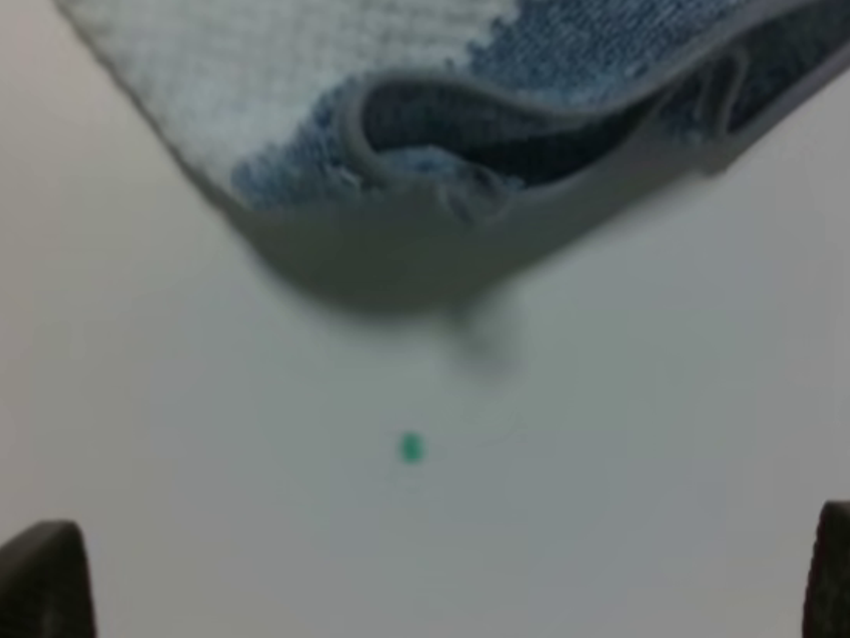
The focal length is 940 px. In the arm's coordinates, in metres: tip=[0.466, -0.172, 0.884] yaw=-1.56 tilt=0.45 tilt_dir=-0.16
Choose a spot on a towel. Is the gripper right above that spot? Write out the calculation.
Towel: pixel (465, 93)
Where the gripper would land: (385, 472)
Offset right in the image ≈ 0.015 m
Offset up in the image ≈ 0.092 m
Image right, in the arm's axes = (cos(yaw), sin(yaw)) = (cos(-1.56), sin(-1.56)) = (0.011, -1.000)
Image up, in the arm's axes = (-sin(yaw), cos(yaw)) = (1.000, 0.011)
Move = offset right * image right + offset up * image up = 0.015 * (0.011, -1.000) + 0.092 * (1.000, 0.011) = (0.092, -0.014) m
Target = tip + move = (0.466, -0.172) + (0.092, -0.014) = (0.558, -0.186) m
Distance to move = sqrt(0.092^2 + (-0.014)^2) = 0.093 m
Lined up (within 0.02 m)? 0.093 >= 0.02, so no
